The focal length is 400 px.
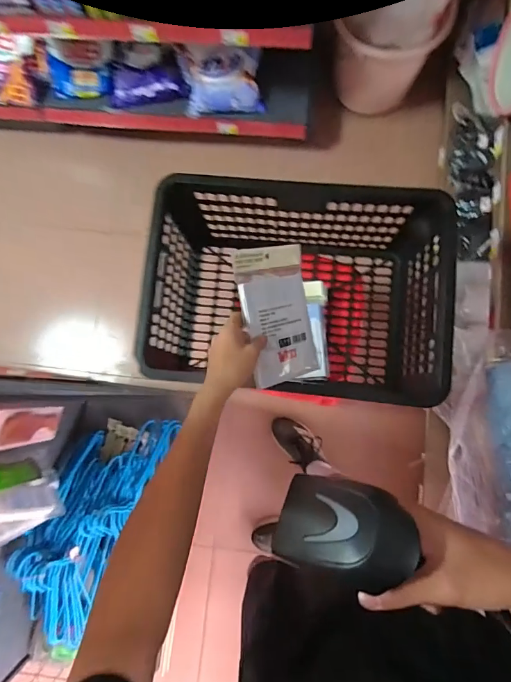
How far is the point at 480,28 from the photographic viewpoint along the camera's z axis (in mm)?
1116

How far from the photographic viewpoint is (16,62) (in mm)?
1230

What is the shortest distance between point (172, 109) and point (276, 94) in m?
0.338

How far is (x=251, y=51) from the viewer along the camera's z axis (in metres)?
1.210

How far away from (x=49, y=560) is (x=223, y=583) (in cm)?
54.9

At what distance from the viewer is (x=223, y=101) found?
4.025 ft

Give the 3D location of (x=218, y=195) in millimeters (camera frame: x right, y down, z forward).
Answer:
(-66, -259, 714)

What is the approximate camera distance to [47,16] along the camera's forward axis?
102.3cm

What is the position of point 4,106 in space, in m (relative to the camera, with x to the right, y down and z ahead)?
(-0.831, -0.776, 1.330)

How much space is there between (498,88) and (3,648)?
66.32 inches

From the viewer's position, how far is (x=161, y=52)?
1.252 m

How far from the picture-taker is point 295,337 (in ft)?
1.998

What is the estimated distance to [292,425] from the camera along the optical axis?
4.099ft

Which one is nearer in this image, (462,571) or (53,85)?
(462,571)

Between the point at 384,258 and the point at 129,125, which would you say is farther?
the point at 129,125

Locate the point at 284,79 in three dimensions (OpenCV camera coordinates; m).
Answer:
(0.091, -0.824, 1.266)

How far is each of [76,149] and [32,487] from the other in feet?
6.326

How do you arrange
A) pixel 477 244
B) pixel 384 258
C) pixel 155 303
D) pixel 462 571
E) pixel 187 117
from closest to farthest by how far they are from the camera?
pixel 462 571
pixel 155 303
pixel 384 258
pixel 477 244
pixel 187 117

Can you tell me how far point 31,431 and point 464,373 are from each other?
900 millimetres

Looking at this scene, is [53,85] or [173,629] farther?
[53,85]

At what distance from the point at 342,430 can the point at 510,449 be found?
0.717 metres

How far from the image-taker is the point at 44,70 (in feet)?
4.164

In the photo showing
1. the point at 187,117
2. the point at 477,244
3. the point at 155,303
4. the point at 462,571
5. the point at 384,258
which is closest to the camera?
the point at 462,571
